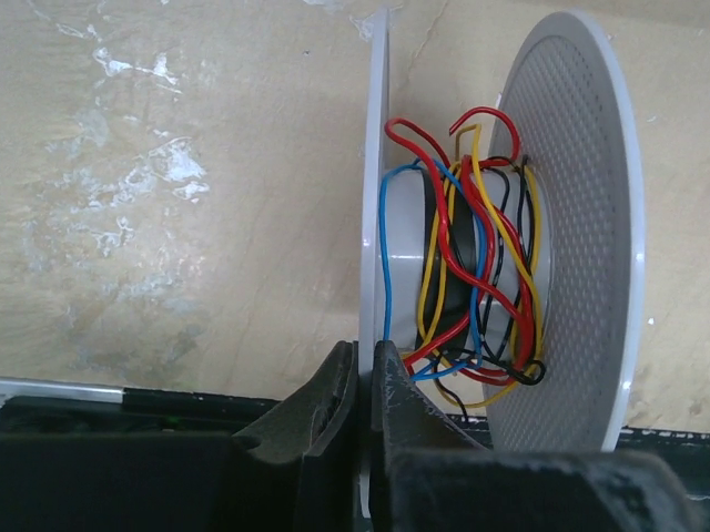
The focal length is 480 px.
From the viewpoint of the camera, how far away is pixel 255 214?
29.6cm

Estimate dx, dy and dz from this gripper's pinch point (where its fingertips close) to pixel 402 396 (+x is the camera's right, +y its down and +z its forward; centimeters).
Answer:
(0.5, 0.0, -5.3)

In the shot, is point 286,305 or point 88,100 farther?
point 286,305

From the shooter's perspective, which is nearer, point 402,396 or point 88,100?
point 402,396

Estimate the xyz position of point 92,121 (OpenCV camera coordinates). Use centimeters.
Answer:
(-14.3, -7.9, 27.2)

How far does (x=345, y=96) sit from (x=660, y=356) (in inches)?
12.42

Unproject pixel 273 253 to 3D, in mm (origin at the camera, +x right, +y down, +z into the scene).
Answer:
(-50, -8, 305)

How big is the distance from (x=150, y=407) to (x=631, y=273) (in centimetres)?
31.2

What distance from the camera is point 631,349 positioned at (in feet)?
0.36

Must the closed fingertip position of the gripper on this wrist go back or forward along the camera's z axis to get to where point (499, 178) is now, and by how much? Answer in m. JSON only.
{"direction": "forward", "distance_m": 0.022}

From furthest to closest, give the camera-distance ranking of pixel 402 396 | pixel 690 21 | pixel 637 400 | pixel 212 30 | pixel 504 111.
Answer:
pixel 637 400
pixel 690 21
pixel 212 30
pixel 504 111
pixel 402 396

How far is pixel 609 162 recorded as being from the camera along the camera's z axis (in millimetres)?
119

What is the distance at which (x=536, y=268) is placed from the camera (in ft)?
0.51

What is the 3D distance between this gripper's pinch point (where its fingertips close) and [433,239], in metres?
0.04

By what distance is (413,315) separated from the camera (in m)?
0.17

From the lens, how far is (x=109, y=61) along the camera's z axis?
0.26m

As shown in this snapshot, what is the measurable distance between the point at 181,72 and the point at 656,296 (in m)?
0.36

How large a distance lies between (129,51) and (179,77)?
0.088ft

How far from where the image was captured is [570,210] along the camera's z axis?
0.14 metres

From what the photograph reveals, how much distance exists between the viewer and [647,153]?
308 mm

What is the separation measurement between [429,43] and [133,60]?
0.534 feet

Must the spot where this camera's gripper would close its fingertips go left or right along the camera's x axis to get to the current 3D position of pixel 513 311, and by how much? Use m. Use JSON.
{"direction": "right", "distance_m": 0.048}

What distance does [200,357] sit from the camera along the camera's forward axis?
32.3 cm

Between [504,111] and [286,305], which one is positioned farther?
[286,305]

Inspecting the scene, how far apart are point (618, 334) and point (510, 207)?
0.06 metres

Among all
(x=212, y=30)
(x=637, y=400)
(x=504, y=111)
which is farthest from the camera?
(x=637, y=400)

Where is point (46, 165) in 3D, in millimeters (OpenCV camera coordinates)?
(-170, -55, 277)
